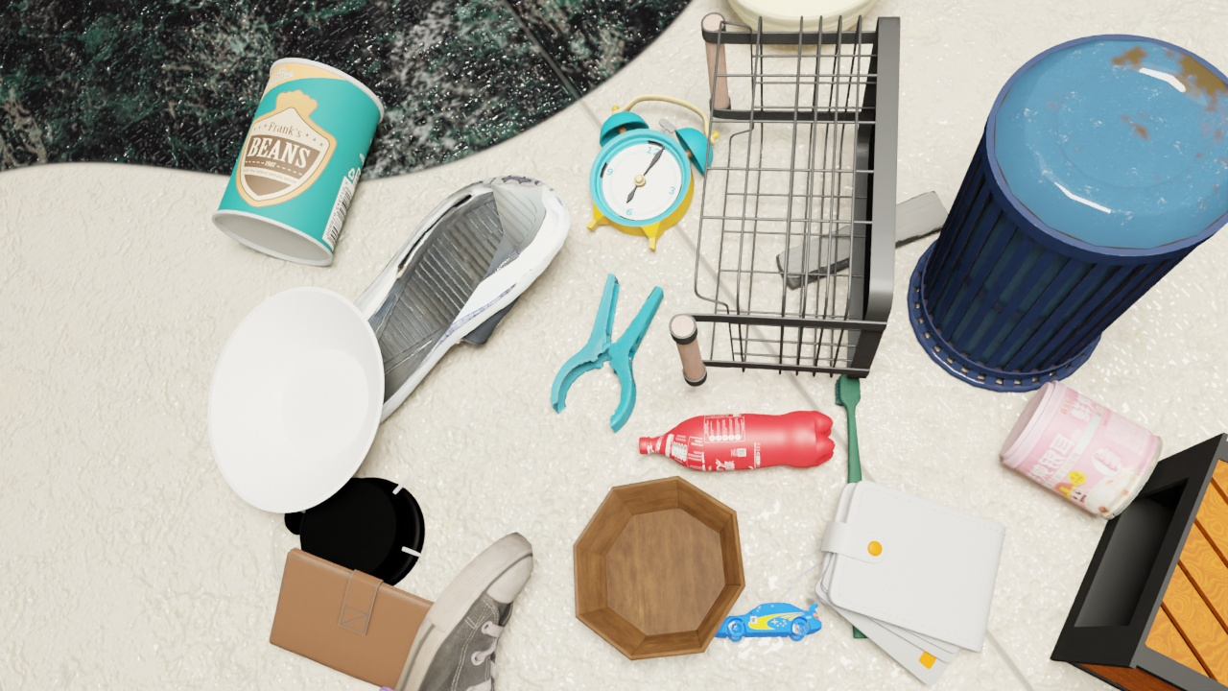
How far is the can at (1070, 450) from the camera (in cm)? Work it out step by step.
Edges: (1019, 416), (1144, 486)
Physical span parallel to the image plane ~ 9.6 cm
Span in pixels = sqrt((1144 - 1019)**2 + (486 - 416)**2) = 143 px
Focal length ~ 880 px
Depth = focal length * physical span / span in pixels = 880 * 9.6 / 143 = 59.1 cm
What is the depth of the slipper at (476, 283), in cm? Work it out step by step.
Edges: (561, 200), (381, 419)
Physical span parallel to the image plane ~ 23.0 cm
Span in pixels = sqrt((561 - 381)**2 + (419 - 200)**2) = 283 px
Depth = focal length * physical span / span in pixels = 880 * 23.0 / 283 = 71.5 cm
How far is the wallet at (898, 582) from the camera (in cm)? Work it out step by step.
Edges: (821, 548), (991, 603)
Physical span parallel to the image plane ~ 12.1 cm
Span in pixels = sqrt((991 - 821)**2 + (603 - 548)**2) = 179 px
Depth = focal length * physical span / span in pixels = 880 * 12.1 / 179 = 59.5 cm
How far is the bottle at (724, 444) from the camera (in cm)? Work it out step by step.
Edges: (638, 449), (834, 442)
Physical span parallel to the image plane ~ 14.4 cm
Span in pixels = sqrt((834 - 638)**2 + (449 - 442)**2) = 196 px
Depth = focal length * physical span / span in pixels = 880 * 14.4 / 196 = 64.7 cm
